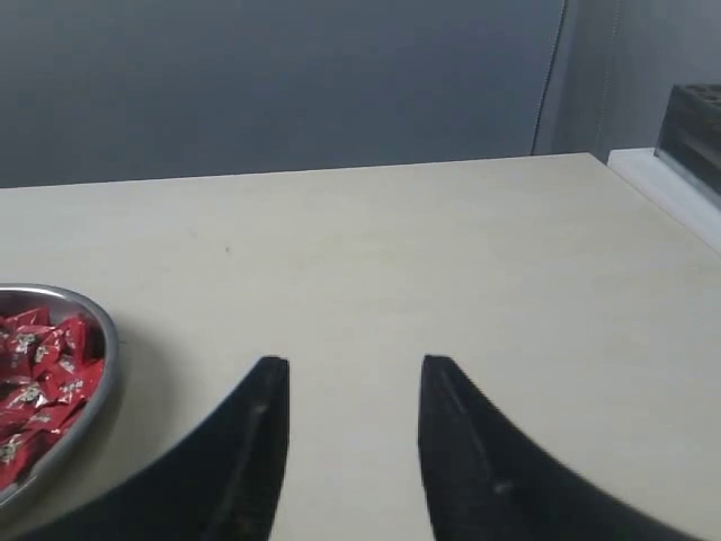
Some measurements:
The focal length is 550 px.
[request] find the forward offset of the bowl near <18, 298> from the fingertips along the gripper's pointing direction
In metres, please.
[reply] 0.282
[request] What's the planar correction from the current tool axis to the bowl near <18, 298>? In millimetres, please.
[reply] left 251, down 111
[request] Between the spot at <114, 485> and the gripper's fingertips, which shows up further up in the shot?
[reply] the gripper's fingertips
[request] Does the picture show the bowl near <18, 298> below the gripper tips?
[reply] no
